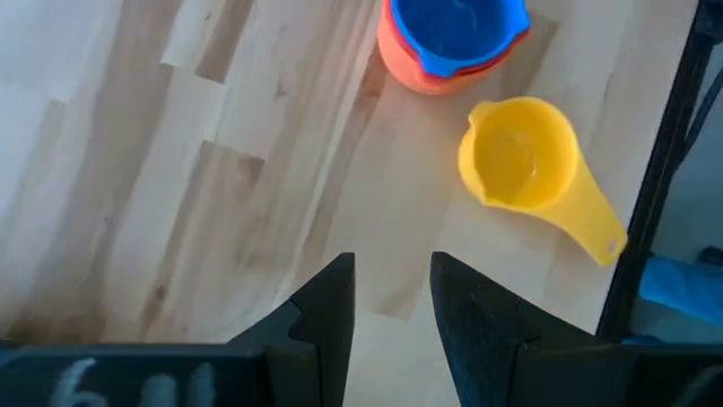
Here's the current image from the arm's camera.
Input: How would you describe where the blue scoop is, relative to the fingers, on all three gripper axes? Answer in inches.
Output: Right 2.0 in, up 3.2 in and forward 6.6 in
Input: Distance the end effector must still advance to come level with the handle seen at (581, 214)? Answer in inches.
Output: Around 4.8 in
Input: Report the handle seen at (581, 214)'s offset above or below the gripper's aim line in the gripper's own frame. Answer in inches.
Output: Down 1.2 in
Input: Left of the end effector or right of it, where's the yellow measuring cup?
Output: Right
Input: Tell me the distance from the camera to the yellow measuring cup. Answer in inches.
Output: Around 10.1 in
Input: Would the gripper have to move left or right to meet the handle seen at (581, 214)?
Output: Right
